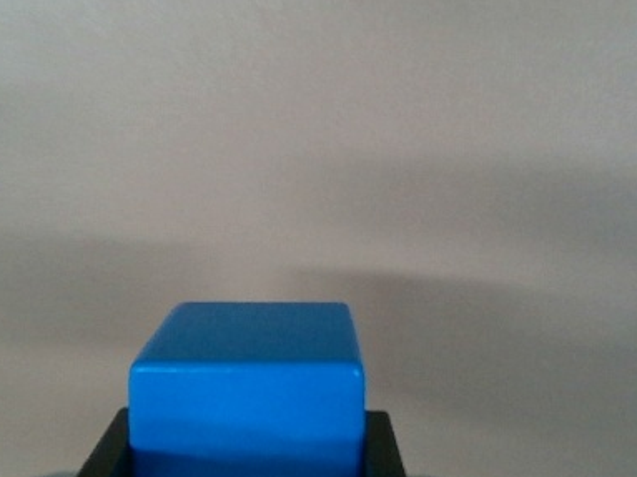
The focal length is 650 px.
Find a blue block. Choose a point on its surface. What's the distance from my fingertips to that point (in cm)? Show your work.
Where the fingertips would meet: at (257, 446), depth ≈ 16.4 cm
Blue block: at (246, 391), depth ≈ 13.0 cm
Ahead = object depth − fingertip depth = 13.0 − 16.4 = -3.4 cm
Right of the fingertips ≈ 0.0 cm
Down from the fingertips ≈ -2.3 cm
Total distance = √(ahead² + right² + down²) = √((-3.4)² + 0.0² + (-2.3)²) = 4.1 cm
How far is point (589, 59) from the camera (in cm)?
25.2
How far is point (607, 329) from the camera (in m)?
0.275
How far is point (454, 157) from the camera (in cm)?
26.3
